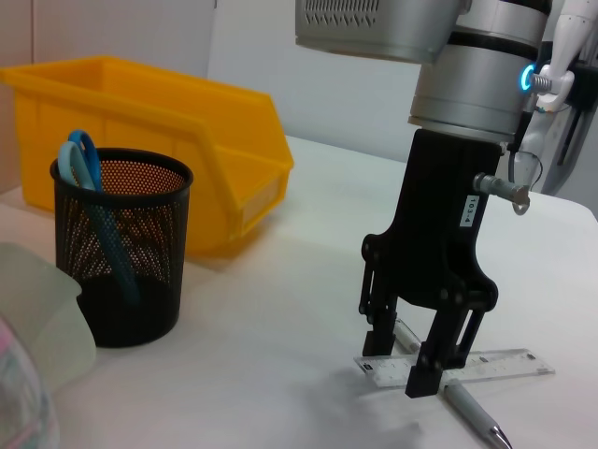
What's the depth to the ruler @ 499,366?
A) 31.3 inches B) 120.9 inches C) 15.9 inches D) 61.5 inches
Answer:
C)
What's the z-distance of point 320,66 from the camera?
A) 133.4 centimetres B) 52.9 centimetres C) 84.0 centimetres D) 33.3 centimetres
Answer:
C)
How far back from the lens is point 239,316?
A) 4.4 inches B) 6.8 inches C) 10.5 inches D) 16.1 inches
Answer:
D)
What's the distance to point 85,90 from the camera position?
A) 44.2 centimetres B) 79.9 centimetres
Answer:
A)
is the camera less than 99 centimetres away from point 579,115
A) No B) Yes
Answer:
A)
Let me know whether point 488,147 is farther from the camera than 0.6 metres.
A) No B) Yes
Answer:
A)
